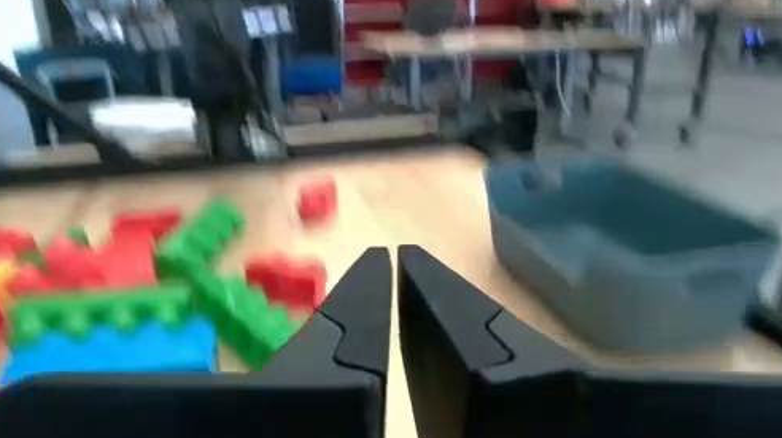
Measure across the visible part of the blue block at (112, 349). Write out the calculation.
Physical span ~ 12.7 cm
Edge pixels: (11, 356), (214, 344)
Span in pixels = sqrt((214 - 11)**2 + (356 - 344)**2) = 203 px
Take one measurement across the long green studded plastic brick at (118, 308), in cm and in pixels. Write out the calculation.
Physical span ~ 12.8 cm
Edge pixels: (8, 322), (189, 300)
Span in pixels = sqrt((189 - 8)**2 + (322 - 300)**2) = 182 px
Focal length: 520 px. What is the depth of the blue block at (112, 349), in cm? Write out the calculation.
Distance = focal length * physical span / span in pixels = 520 * 12.7 / 203 = 32.5 cm
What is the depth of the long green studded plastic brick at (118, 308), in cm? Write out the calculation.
Distance = focal length * physical span / span in pixels = 520 * 12.8 / 182 = 36.6 cm
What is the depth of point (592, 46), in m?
3.513
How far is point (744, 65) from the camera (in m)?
4.590
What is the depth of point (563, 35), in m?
3.621
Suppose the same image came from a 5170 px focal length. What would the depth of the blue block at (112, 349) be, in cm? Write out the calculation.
Distance = focal length * physical span / span in pixels = 5170 * 12.7 / 203 = 323.4 cm
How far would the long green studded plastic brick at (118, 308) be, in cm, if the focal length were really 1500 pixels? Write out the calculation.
Distance = focal length * physical span / span in pixels = 1500 * 12.8 / 182 = 105.5 cm
